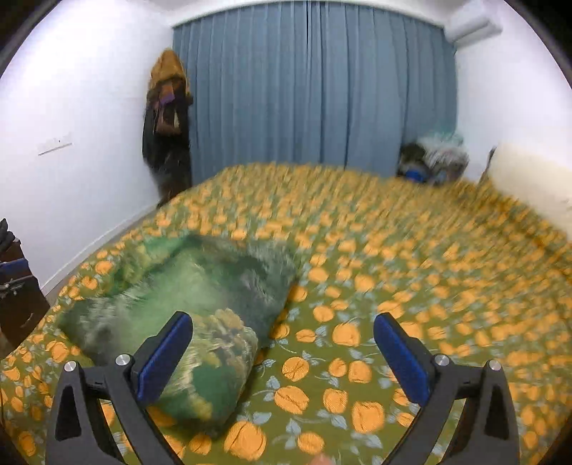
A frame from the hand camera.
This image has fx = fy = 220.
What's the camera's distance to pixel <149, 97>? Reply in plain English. Close to 149.3 cm.
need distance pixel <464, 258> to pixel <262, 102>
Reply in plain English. roughly 216.5 cm
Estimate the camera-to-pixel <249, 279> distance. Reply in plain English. 29.7 cm.
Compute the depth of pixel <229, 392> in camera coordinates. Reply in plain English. That's 18.5 cm.
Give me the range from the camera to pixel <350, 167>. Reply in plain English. It's 207.9 cm away.
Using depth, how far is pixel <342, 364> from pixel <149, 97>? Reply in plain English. I'd say 246.5 cm.
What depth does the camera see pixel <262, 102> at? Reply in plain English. 188.3 cm or so.
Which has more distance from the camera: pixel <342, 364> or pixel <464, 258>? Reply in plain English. Pixel <464, 258> is further away.
